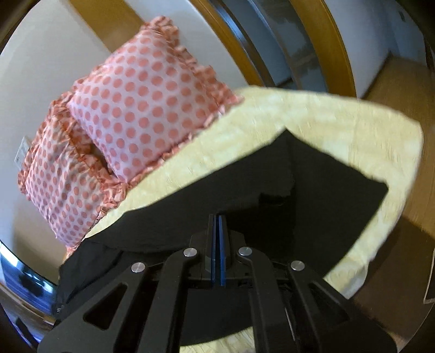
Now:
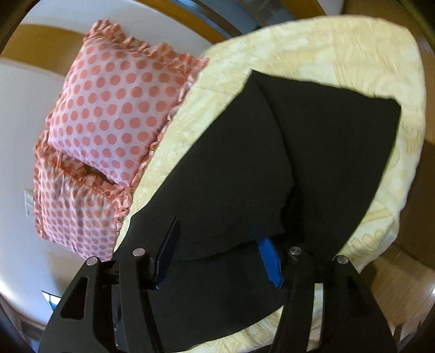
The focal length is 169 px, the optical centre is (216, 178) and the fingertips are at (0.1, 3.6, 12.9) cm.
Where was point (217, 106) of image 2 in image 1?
[244, 146]
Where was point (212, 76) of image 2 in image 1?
[244, 117]
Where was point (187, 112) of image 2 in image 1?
[210, 139]
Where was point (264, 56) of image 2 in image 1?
[296, 117]
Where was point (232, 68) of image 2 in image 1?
[265, 117]
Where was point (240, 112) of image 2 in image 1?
[266, 161]
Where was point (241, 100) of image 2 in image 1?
[268, 149]
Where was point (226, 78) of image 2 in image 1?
[257, 124]
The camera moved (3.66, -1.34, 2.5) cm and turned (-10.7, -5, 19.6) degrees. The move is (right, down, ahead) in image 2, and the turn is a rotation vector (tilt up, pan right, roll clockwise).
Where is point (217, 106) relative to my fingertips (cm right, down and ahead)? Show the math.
Match in image 1: (244, 146)
Lens distortion: small
Without the rotation = (244, 146) rotated by (10.7, 5, -19.6) degrees = (242, 101)
Parallax in x = 242 - 217 = 25 px
Pixels from centre = 242 - 216 = 26 px
Depth = (focal length * move right - pixels from centre * move ahead) / parallax = (169 * 3.66 - 26 * 2.5) / 25 = (618.54 - 65) / 25 = 553.54 / 25 = 22.1 cm
Right of the camera ≈ 0.1 cm
Down from the camera ≈ -10.1 cm
From the fingertips = (right, down, depth) - fingertips = (0.1, -10.1, 22.1) - (0.1, 3.6, 12.9) = (0.0, -13.7, 9.2) cm
Between the fingers? no
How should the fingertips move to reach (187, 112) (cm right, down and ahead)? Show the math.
Match in image 1: (210, 139)
Lens distortion: too large to triangulate
Estimated depth ≈ 30.7 cm
Right of the camera ≈ -5.7 cm
Down from the camera ≈ -12.9 cm
From the fingertips = (right, down, depth) - fingertips = (-5.7, -12.9, 30.7) - (0.1, 3.6, 12.9) = (-5.8, -16.5, 17.8) cm
Between the fingers? no
